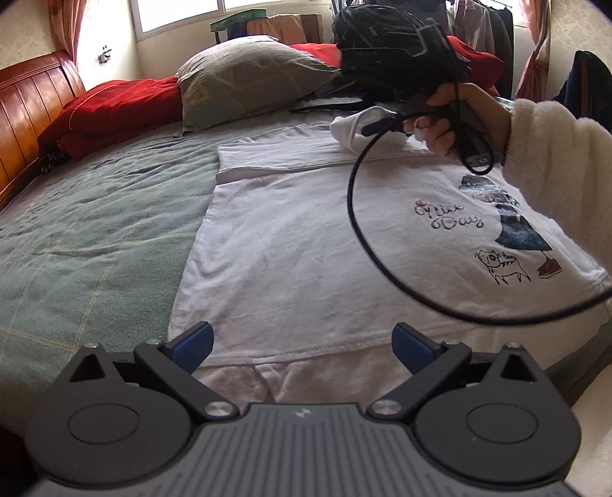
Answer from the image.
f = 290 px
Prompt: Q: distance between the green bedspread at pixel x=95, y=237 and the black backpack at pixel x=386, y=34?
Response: 791 mm

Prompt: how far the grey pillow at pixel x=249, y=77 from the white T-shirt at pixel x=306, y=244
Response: 600 mm

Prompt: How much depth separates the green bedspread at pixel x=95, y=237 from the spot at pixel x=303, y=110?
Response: 314 mm

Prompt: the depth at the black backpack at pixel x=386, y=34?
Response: 557 mm

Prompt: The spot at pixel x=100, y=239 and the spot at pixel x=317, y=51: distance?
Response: 990 mm

